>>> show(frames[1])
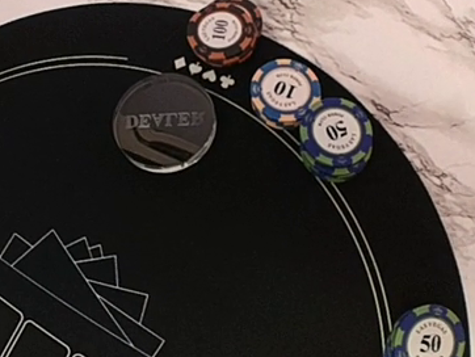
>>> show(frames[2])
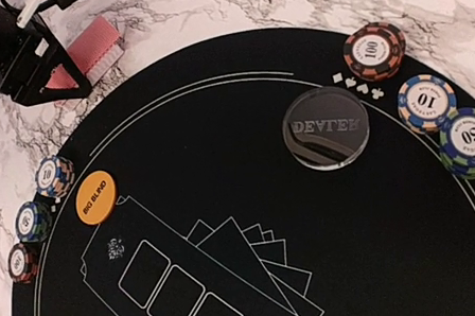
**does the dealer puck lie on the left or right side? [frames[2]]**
right

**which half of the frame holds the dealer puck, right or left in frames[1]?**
left

